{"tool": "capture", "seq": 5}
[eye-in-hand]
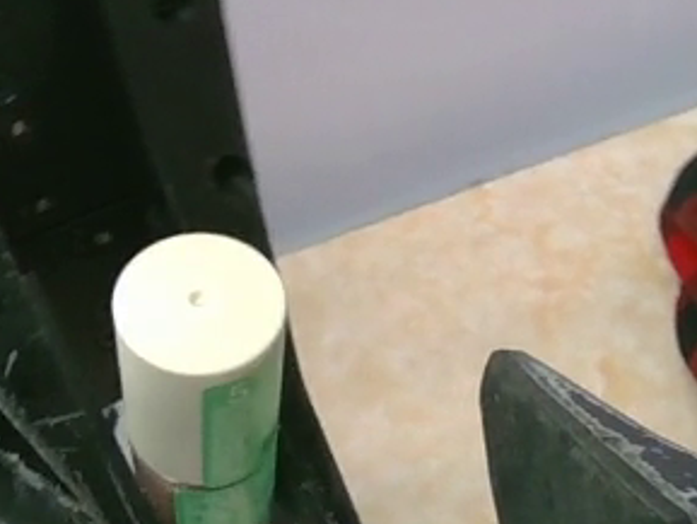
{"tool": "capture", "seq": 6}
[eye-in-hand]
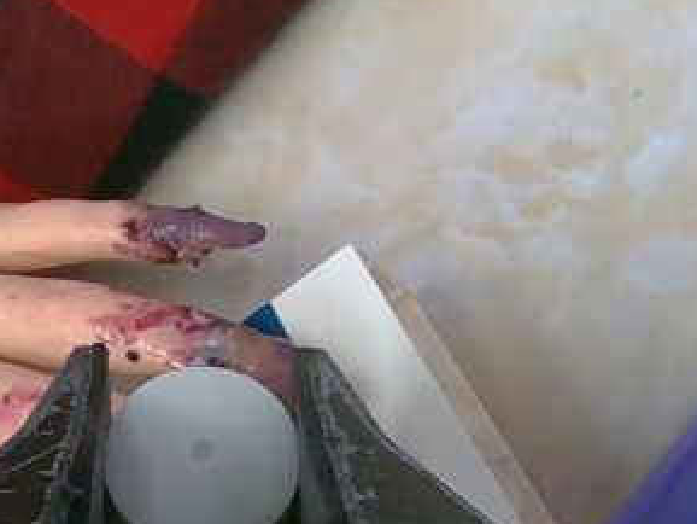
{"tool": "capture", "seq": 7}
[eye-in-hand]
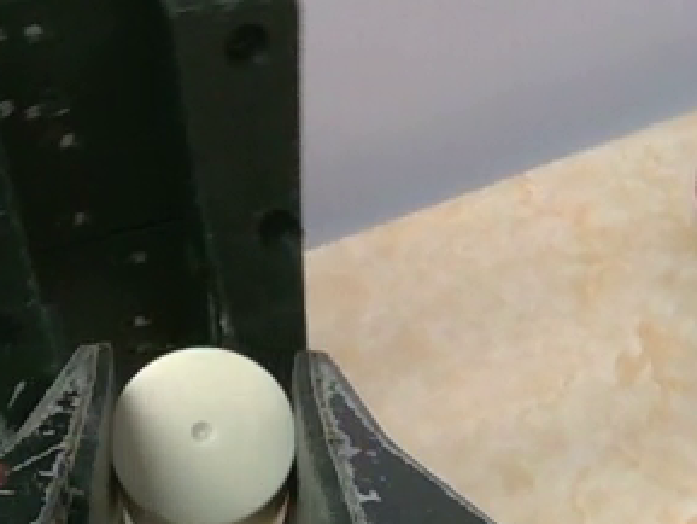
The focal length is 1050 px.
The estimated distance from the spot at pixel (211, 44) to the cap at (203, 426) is 6.6 cm.
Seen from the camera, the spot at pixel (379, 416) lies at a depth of 59.8 cm.
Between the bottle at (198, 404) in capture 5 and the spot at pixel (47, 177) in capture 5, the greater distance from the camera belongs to the spot at pixel (47, 177) in capture 5.
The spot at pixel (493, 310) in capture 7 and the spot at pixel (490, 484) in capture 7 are 13.3 cm apart.
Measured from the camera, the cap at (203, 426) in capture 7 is 12.7 cm away.
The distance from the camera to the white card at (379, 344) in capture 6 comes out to 18.4 cm.
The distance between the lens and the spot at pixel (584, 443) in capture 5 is 11.2 cm.
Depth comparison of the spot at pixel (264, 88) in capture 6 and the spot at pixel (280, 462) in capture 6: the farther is the spot at pixel (264, 88) in capture 6.
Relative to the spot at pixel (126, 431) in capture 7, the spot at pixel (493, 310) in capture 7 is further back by 51.7 cm.
